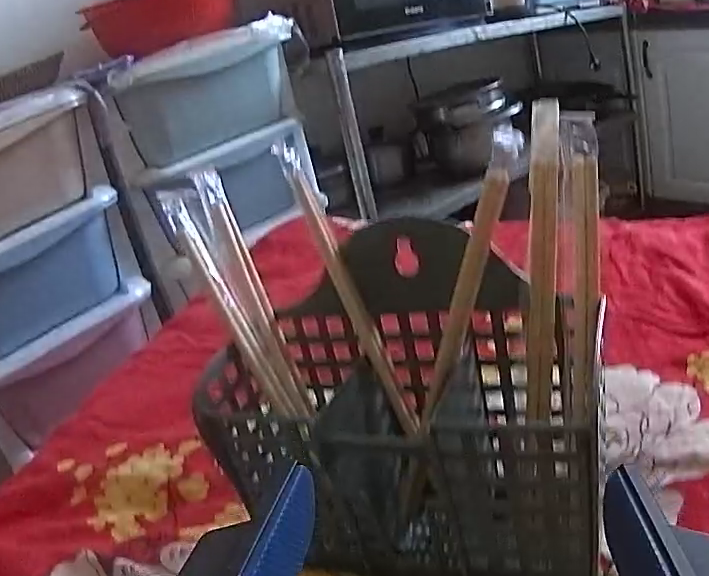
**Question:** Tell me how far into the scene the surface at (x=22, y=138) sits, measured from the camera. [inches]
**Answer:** It's roughly 30.7 in from the lens.

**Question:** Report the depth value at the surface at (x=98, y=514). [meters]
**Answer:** It's about 0.390 m away.

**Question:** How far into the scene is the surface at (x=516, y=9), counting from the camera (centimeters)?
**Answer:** 136.7 cm from the camera.

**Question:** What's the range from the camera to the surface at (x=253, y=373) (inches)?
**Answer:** Around 11.7 in.

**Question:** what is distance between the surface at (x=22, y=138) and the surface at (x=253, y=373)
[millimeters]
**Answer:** About 700 mm apart.

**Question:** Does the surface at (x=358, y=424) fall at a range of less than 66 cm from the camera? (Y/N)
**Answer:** Y.

